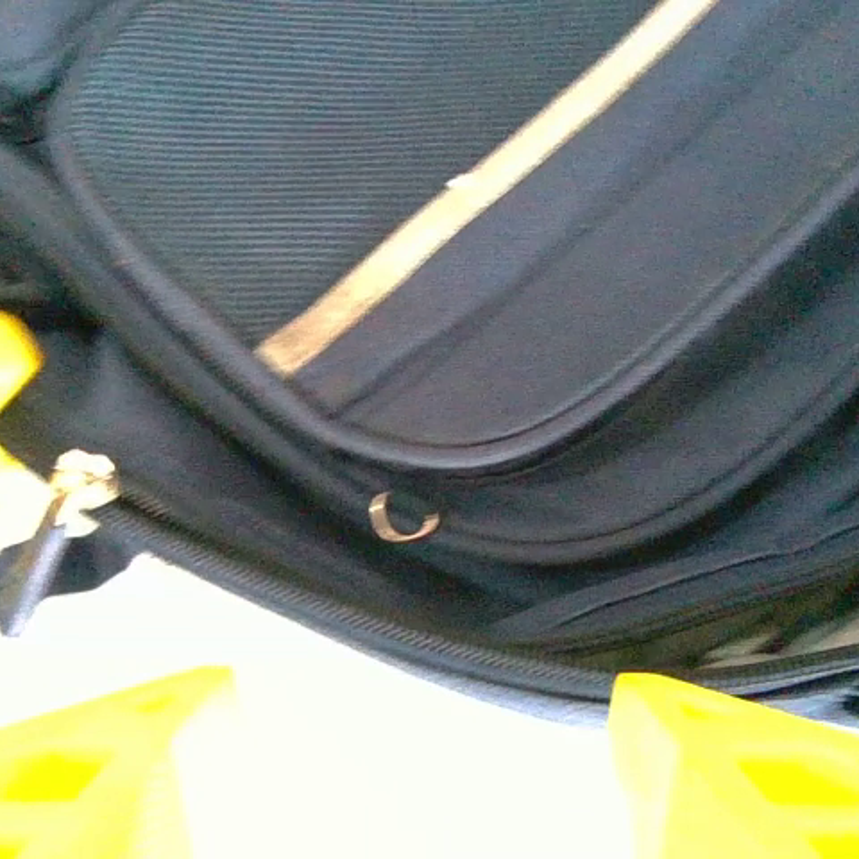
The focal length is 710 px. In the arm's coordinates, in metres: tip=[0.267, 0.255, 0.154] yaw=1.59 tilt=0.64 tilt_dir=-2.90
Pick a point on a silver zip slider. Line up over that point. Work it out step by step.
Silver zip slider: pixel (83, 484)
Going straight down, the gripper lands at: (461, 669)
Error right in the image ≈ -0.074 m
Error up in the image ≈ 0.034 m
Image right, in the arm's axes = (cos(yaw), sin(yaw)) = (cos(1.59), sin(1.59)) = (-0.019, 1.000)
Image up, in the arm's axes = (-sin(yaw), cos(yaw)) = (-1.000, -0.019)
Move = error right × image right + error up × image up = -0.074 × (-0.019, 1.000) + 0.034 × (-1.000, -0.019) = (-0.033, -0.075) m
New position = tip + move = (0.267, 0.255) + (-0.033, -0.075) = (0.234, 0.180) m
Distance to move = √((-0.033)² + (-0.075)²) = 0.082 m
Already lined up (within 0.02 m)? 0.082 ≥ 0.02, so no
